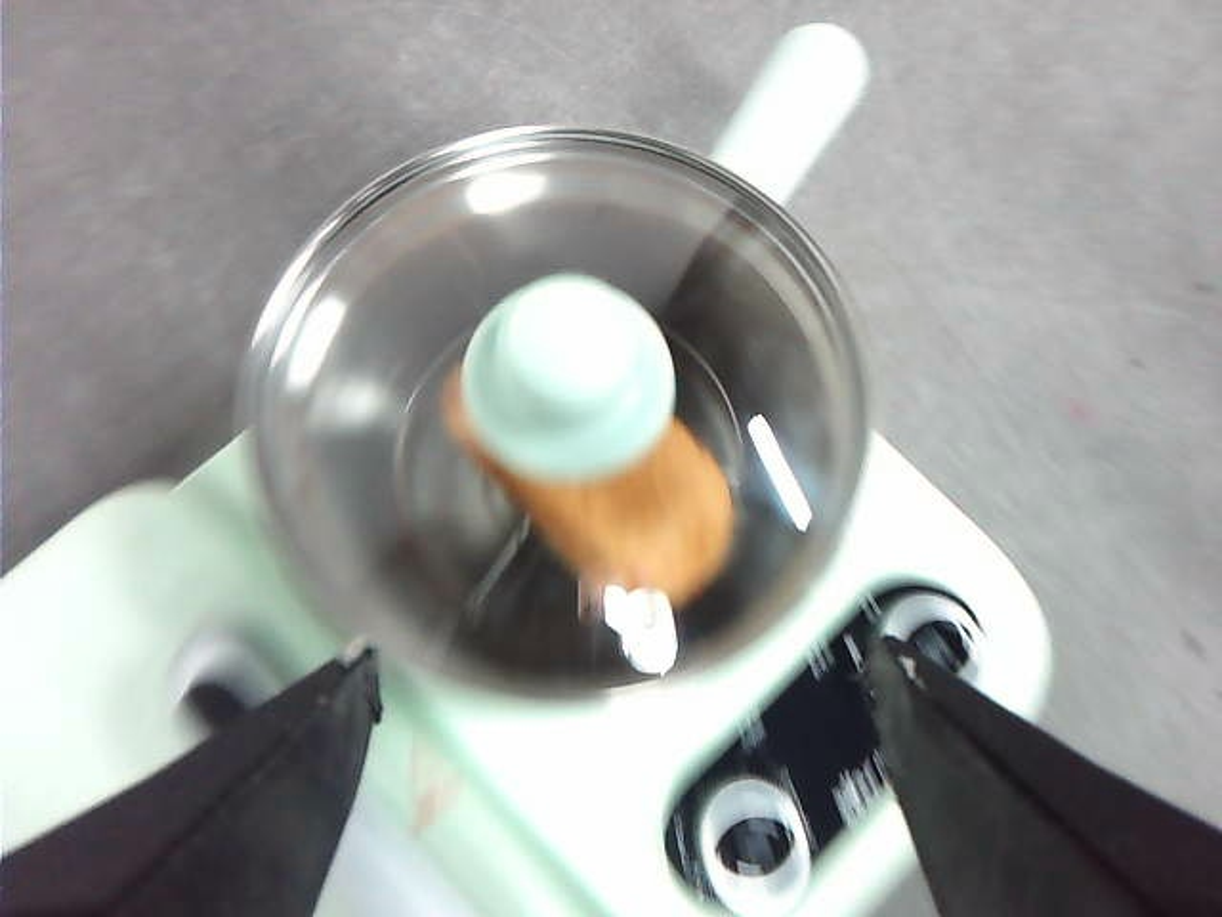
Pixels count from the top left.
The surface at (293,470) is 13.8 centimetres above the table.
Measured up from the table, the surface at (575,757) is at 6.1 centimetres.
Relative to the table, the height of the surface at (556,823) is 6.3 centimetres.
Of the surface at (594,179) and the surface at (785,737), the surface at (594,179) is higher.
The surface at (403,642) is 13.9 centimetres above the table.
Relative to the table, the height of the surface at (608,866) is 6.2 centimetres.
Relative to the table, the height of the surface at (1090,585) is 0.0 centimetres.
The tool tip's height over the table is 23.0 centimetres.
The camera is 35.7 centimetres above the table.
